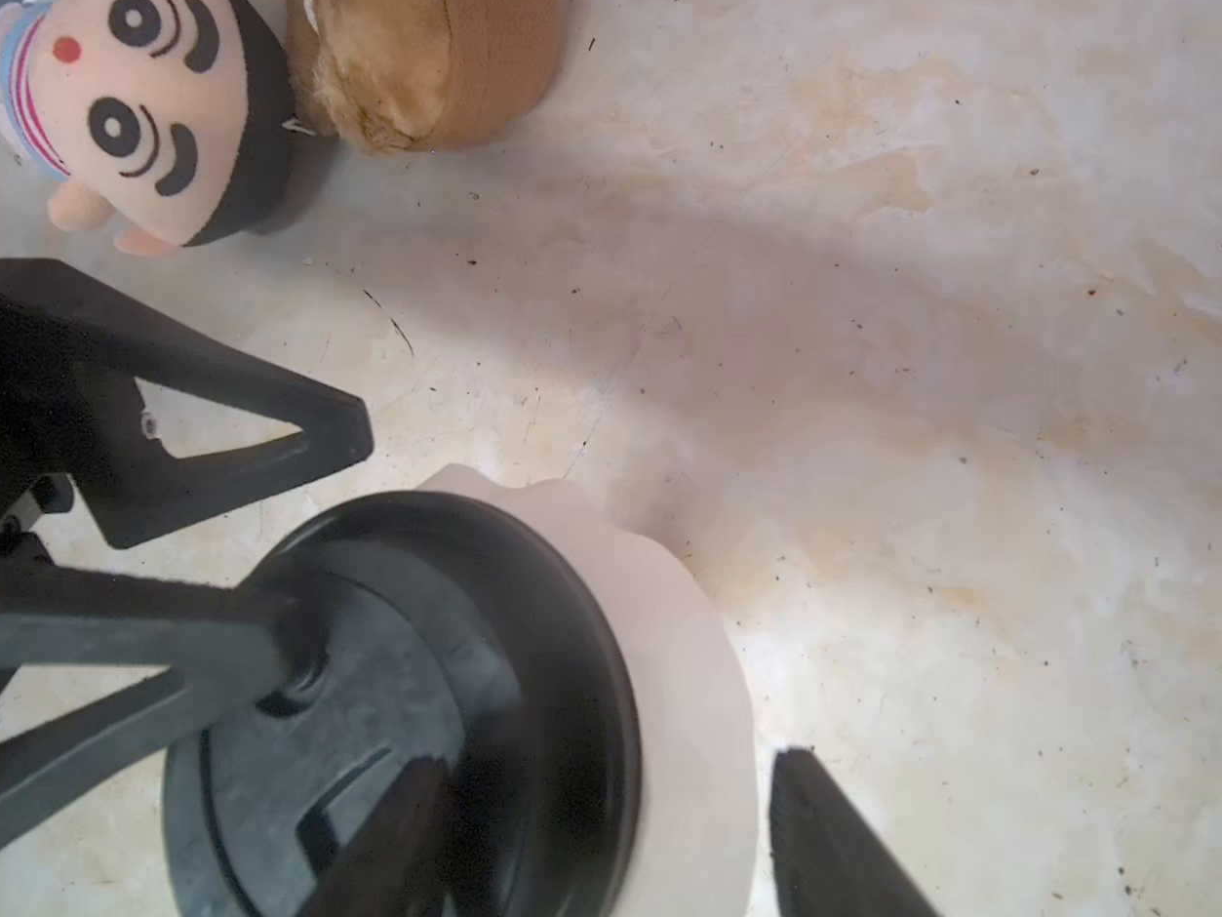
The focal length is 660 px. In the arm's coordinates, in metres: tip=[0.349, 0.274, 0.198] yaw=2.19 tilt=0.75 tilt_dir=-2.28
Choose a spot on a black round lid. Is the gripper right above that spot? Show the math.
Black round lid: at (472, 650)
Going straight down, the gripper lands at: (622, 797)
Gap right in the image ≈ -0.022 m
Gap up in the image ≈ 0.021 m
Image right, in the arm's axes = (cos(yaw), sin(yaw)) = (cos(2.19), sin(2.19)) = (-0.580, 0.814)
Image up, in the arm's axes = (-sin(yaw), cos(yaw)) = (-0.814, -0.580)
Move = gap right × image right + gap up × image up = -0.022 × (-0.580, 0.814) + 0.021 × (-0.814, -0.580) = (-0.004, -0.030) m
New position = tip + move = (0.349, 0.274) + (-0.004, -0.030) = (0.345, 0.244) m
Distance to move = √((-0.004)² + (-0.030)²) = 0.030 m
Lined up (within 0.02 m)? 0.030 ≥ 0.02, so no
